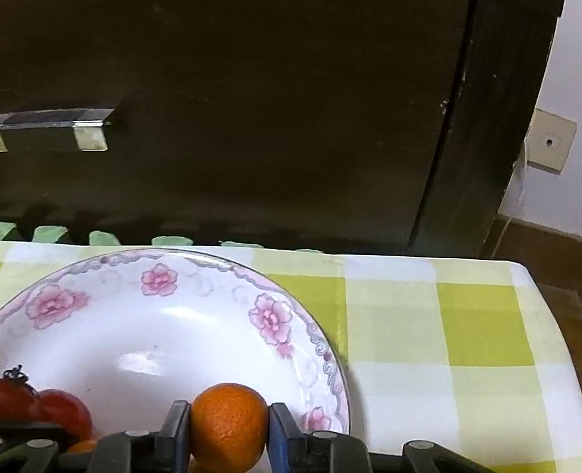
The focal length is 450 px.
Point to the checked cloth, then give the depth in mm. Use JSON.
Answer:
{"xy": [432, 326], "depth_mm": 241}

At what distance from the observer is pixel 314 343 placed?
0.636 ft

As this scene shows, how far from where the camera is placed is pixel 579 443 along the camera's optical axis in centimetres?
18.6

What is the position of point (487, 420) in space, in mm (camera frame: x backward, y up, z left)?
(-199, -89, -104)

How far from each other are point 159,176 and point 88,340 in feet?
0.355

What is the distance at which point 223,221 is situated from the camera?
0.918ft

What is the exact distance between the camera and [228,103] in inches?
9.14

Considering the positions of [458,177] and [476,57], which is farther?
[458,177]

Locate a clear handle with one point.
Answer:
[45, 129]

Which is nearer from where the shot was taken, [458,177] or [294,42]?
[294,42]

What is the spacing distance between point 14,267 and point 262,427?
220 millimetres

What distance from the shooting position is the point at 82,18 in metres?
0.202

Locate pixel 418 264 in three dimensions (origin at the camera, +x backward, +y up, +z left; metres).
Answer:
(-0.272, -0.016, -0.080)

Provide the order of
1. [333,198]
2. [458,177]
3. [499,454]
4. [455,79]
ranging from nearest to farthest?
[499,454] → [455,79] → [458,177] → [333,198]

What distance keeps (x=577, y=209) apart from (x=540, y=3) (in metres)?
0.637

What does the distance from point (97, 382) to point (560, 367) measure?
25.8 cm

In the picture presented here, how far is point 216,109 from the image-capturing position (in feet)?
0.770

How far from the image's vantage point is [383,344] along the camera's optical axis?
0.761 feet

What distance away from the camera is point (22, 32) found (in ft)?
0.669
